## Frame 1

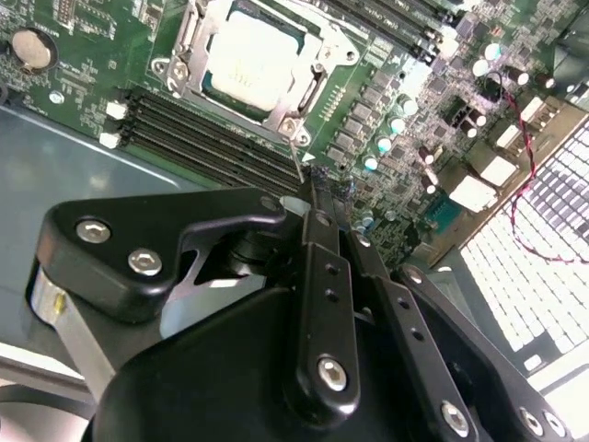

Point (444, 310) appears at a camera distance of 0.103 m.
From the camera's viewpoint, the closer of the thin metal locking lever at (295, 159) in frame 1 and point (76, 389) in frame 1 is point (76, 389) in frame 1.
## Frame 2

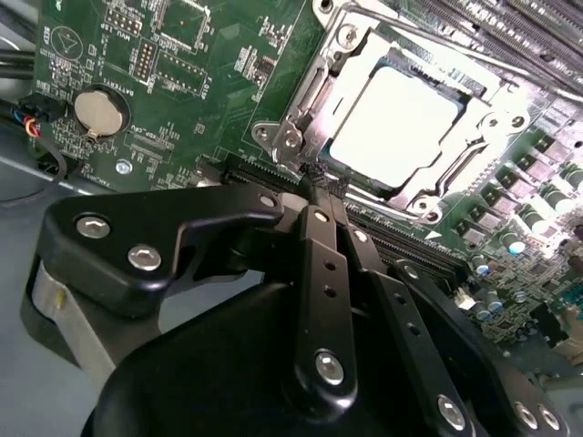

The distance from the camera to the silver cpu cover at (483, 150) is 0.156 m.
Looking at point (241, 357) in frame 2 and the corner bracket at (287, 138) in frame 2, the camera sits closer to point (241, 357) in frame 2.
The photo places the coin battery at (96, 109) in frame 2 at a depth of 0.151 m.
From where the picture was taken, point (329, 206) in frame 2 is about 0.134 m away.
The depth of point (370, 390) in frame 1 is 0.071 m.
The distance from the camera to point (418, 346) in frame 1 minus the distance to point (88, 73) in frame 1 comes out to -0.135 m.
